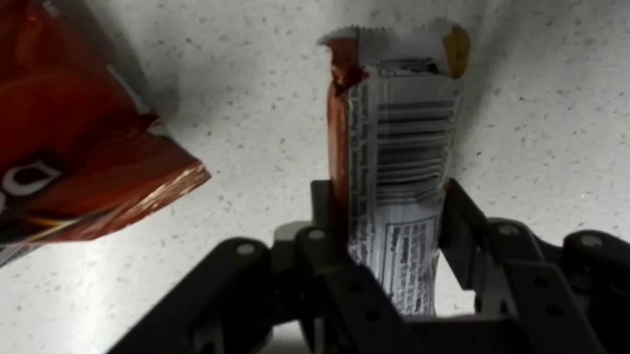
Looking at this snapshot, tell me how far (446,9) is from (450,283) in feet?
0.453

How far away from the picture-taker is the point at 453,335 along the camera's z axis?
9.3 cm

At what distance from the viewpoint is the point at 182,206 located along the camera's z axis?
0.709 feet

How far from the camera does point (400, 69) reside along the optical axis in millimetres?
132

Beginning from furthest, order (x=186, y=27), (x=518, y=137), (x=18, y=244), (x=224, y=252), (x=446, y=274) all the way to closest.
(x=446, y=274)
(x=518, y=137)
(x=186, y=27)
(x=18, y=244)
(x=224, y=252)

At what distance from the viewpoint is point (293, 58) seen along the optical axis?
0.626 ft

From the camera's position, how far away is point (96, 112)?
0.171 m

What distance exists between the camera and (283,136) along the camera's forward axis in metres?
0.205

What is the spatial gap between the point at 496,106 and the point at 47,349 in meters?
0.249

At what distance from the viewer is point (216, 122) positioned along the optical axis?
199mm

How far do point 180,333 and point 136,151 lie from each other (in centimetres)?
9.1

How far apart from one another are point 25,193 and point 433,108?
0.129 meters

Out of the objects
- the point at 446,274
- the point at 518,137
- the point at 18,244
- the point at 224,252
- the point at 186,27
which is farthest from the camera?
the point at 446,274

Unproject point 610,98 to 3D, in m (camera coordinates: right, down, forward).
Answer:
(0.129, -0.034, 0.213)

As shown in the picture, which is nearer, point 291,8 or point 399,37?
point 399,37

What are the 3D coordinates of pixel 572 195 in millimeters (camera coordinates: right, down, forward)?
(123, 9, 235)

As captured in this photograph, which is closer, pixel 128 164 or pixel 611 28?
pixel 128 164

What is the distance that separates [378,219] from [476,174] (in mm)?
95

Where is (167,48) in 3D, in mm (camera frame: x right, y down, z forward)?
(-58, -50, 183)

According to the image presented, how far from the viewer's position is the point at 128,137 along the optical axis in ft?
0.573

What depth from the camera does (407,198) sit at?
14.5cm

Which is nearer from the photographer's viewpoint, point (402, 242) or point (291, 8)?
point (402, 242)
